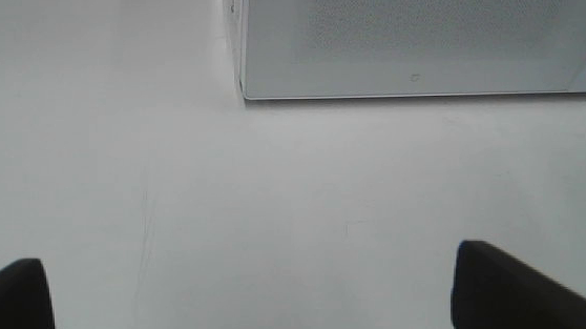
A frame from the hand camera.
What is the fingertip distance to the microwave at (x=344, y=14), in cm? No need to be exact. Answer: 39 centimetres
